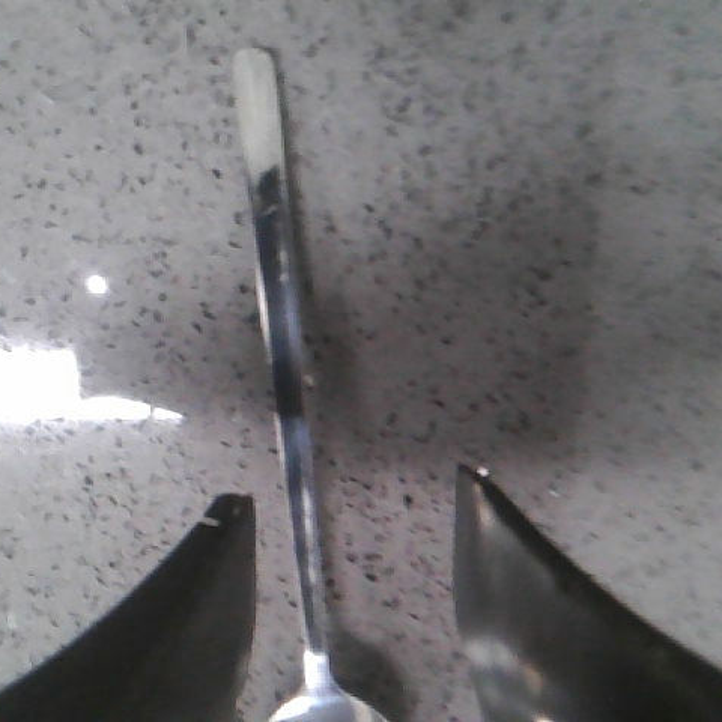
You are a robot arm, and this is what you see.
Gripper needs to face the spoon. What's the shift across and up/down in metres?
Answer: left by 0.01; down by 0.07
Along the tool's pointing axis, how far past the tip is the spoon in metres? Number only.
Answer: 0.04
